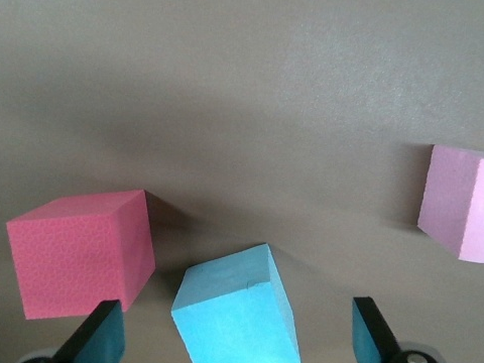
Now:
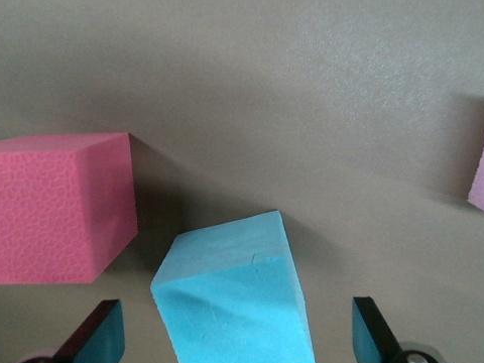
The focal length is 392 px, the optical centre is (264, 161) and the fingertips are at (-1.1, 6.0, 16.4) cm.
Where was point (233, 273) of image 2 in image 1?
[233, 297]
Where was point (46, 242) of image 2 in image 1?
[91, 283]
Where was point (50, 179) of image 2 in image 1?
[93, 236]
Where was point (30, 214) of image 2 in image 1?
[78, 262]
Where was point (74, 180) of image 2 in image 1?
[110, 235]
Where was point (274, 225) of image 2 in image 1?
[264, 256]
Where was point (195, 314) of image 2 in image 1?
[206, 331]
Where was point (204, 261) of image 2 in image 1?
[210, 289]
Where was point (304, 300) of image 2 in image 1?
[290, 314]
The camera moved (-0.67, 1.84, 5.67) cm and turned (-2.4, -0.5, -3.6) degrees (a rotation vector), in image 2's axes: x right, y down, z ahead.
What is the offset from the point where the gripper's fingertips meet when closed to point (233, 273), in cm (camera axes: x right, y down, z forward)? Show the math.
Match in image 1: (233, 297)
Lens distortion: small
Corrected for the turn = (233, 297) rotated by (2.4, 0.5, 3.6) degrees = (229, 277)
Shift in x = 229 - 233 = -4 px, too small to triangulate
Depth by eye: about 16.4 cm
Right of the camera = (x - centre x) * depth / focal length = (233 - 264) * 16.4 / 392 = -1.3 cm
Down from the camera = (y - centre y) * depth / focal length = (273 - 161) * 16.4 / 392 = 4.7 cm
From the fingertips = (right, down, depth) - fingertips = (-1.3, 4.7, 16.4) - (-1.1, 6.0, 16.4) = (-0.2, -1.3, 0.0) cm
Between the fingers? maybe
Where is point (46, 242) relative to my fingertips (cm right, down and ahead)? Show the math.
Match in image 1: (91, 283)
Lens distortion: small
Corrected for the turn = (91, 283) rotated by (2.4, 0.5, 3.6) degrees = (90, 254)
Shift in x = 90 - 46 = 44 px
Pixels from centre = 90 - 264 = -174 px
Depth = (focal length * move right - pixels from centre * move ahead) / shift = (392 * (-0.67) - (-174) * 5.67) / 44 = (-262.64 - (-986.58)) / 44 = 723.94 / 44 = 16.5 cm
Right of the camera = (x - centre x) * depth / focal length = (46 - 264) * 16.5 / 392 = -9.2 cm
Down from the camera = (y - centre y) * depth / focal length = (242 - 161) * 16.5 / 392 = 3.4 cm
From the fingertips = (right, down, depth) - fingertips = (-9.2, 3.4, 16.5) - (-1.1, 6.0, 16.4) = (-8.1, -2.6, 0.1) cm
Between the fingers? no
